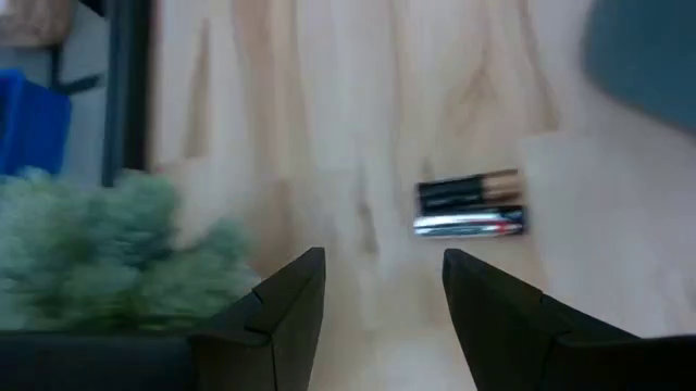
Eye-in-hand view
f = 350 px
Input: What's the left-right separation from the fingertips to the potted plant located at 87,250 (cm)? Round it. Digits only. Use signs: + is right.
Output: -12
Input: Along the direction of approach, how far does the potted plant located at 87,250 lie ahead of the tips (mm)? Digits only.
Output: 28
